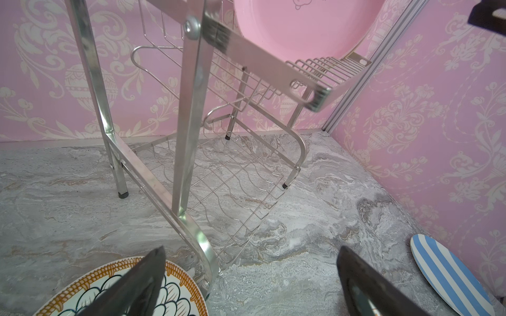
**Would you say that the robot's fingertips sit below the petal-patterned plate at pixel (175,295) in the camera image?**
No.

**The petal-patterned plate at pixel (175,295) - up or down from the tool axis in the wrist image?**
Down, toward the petal-patterned plate at pixel (175,295).

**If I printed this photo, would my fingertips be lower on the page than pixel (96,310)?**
No.

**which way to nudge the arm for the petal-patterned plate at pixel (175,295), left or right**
I'd say left.

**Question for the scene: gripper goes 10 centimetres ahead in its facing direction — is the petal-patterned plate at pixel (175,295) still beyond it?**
No.

